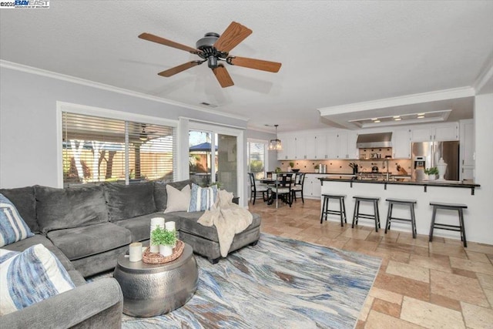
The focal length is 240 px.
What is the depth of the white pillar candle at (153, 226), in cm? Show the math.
Endpoints: (157, 217), (156, 253)
Physical size ~ 35.9 cm
Apparent size = sqrt((157 - 156)**2 + (253 - 217)**2) = 36 px
Depth = focal length * physical size / apparent size = 240 * 35.9 / 36 = 239.3 cm
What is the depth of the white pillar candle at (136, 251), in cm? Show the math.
Endpoints: (135, 242), (135, 262)
Physical size ~ 18.2 cm
Apparent size = 262 - 242 = 20 px
Depth = focal length * physical size / apparent size = 240 * 18.2 / 20 = 218.4 cm
